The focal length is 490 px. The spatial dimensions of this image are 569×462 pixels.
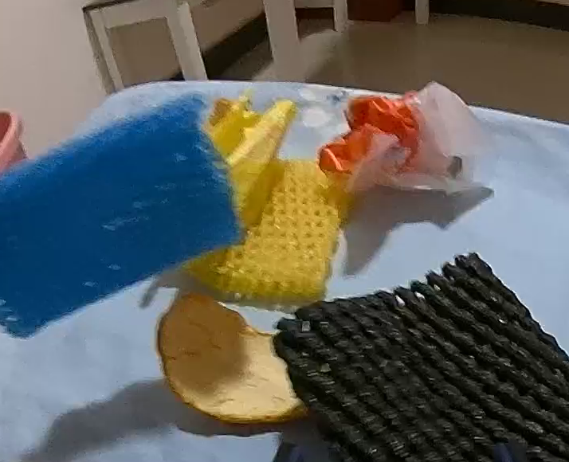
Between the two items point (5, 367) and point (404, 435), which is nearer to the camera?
point (404, 435)

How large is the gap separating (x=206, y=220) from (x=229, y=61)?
165.3cm

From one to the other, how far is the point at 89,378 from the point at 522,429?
0.166 meters

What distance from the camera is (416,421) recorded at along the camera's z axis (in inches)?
4.50

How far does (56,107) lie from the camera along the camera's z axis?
3.594ft

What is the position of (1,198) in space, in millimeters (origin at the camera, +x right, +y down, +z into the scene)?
(-82, -13, 124)

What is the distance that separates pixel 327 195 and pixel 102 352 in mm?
120

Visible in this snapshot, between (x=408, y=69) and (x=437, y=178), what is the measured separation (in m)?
1.322

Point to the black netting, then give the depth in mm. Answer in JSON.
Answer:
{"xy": [453, 380], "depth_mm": 127}

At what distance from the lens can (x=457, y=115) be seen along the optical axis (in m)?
0.199

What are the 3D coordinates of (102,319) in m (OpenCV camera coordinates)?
(-0.084, 0.036, 0.212)

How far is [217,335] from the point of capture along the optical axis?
0.546ft

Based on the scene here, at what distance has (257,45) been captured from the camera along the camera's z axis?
177.3 centimetres

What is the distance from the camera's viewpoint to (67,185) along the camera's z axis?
12.8cm

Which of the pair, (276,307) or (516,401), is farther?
(276,307)

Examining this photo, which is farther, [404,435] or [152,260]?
[152,260]

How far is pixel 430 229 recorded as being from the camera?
204mm

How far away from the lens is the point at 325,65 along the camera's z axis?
1.518m
